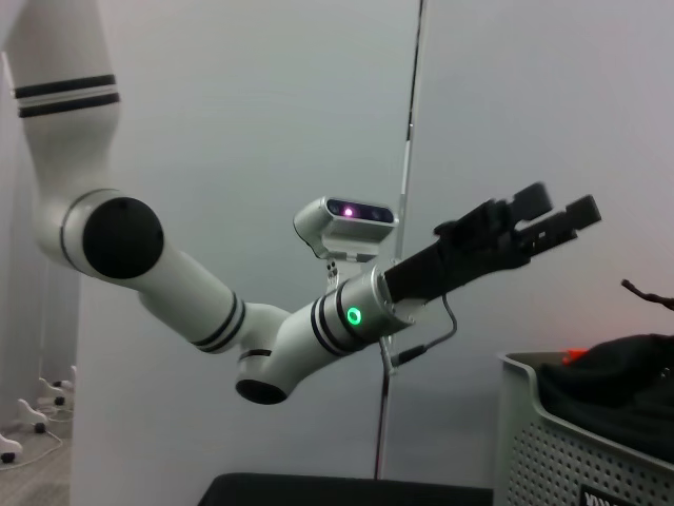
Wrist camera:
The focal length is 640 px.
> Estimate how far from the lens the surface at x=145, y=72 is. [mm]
754 millimeters
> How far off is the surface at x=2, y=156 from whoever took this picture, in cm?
267.7 centimeters
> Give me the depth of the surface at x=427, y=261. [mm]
484 millimeters
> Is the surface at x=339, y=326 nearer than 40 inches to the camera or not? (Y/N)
Y
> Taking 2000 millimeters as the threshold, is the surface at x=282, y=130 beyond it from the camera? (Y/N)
N
